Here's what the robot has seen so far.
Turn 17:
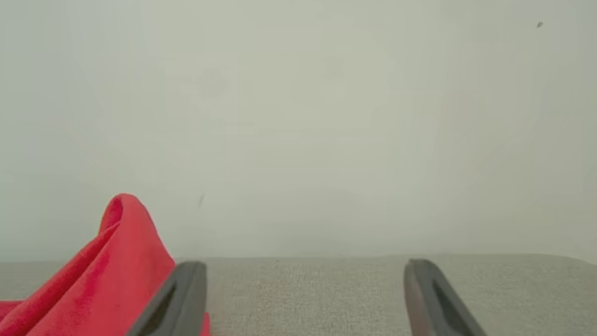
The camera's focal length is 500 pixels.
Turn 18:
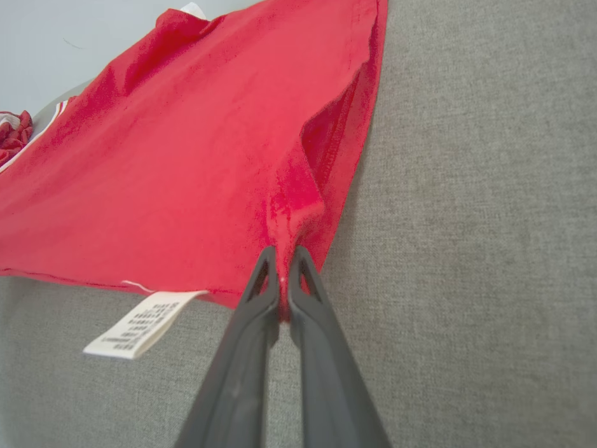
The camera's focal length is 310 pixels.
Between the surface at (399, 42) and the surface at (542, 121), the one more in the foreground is the surface at (542, 121).
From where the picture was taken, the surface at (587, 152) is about 4.6 inches away.
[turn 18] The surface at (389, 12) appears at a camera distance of 8.0 inches.
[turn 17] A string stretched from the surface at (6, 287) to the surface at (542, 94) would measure 22.6 inches.
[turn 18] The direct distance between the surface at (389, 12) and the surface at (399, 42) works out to 1.5 inches.
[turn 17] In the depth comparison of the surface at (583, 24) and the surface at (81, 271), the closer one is the surface at (81, 271).
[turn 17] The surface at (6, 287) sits 17.2 inches from the camera.
